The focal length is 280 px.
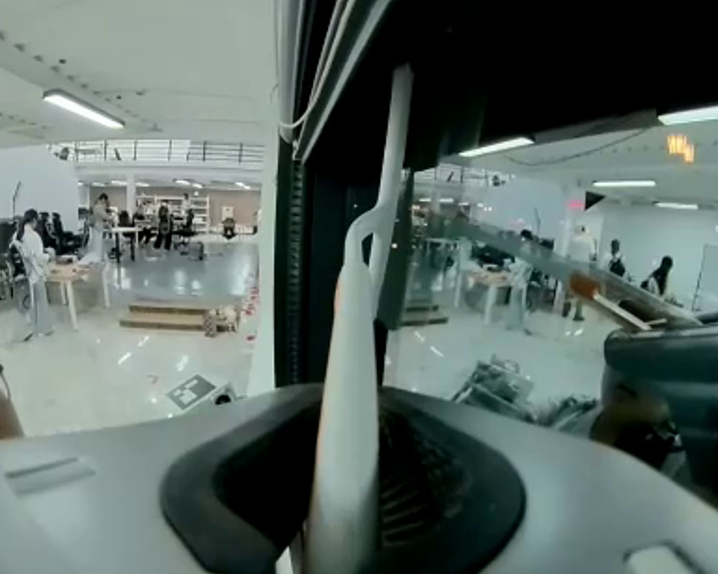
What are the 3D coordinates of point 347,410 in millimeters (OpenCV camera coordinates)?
(-3, 39, 87)

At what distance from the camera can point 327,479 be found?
74 millimetres

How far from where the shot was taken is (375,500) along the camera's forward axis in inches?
2.81

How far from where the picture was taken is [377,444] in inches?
3.29

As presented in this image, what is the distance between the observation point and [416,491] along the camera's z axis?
0.077 meters

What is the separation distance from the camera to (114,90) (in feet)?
6.108

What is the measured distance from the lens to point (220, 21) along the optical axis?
1.172 metres

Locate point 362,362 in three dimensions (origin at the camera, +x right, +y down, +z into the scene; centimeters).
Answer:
(0.1, 2.7, 9.9)

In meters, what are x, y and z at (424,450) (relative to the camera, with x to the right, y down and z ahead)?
(0.019, 0.049, 0.080)

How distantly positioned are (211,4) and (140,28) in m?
0.620

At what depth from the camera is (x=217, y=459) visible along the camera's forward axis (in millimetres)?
63

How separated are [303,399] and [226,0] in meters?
1.970

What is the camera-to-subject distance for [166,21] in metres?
1.078

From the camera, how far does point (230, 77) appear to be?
6.447 feet

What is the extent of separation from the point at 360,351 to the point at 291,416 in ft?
0.106
